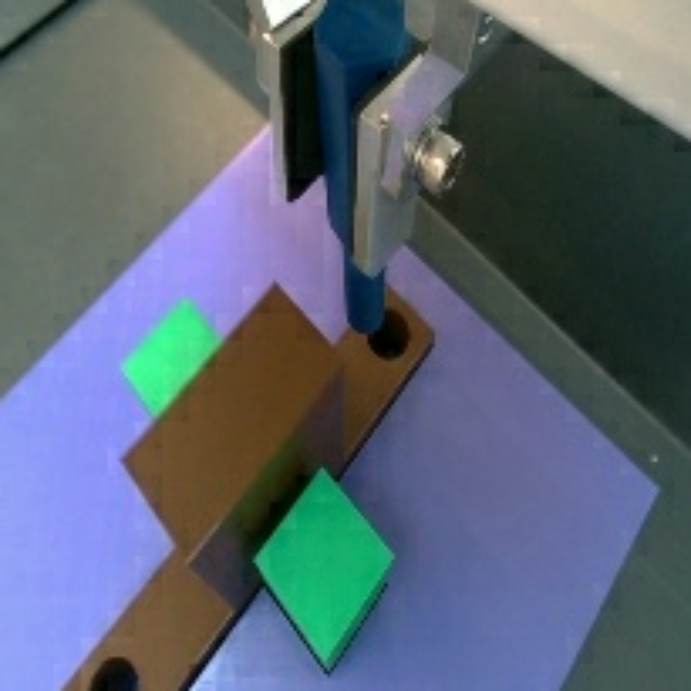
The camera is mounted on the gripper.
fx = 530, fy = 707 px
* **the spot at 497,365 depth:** 9.5 inches
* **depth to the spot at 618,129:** 9.4 inches
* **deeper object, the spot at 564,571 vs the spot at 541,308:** the spot at 541,308
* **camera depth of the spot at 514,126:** 10.8 inches
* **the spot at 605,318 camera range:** 11.3 inches
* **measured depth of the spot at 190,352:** 7.2 inches
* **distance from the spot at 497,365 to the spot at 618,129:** 3.8 inches
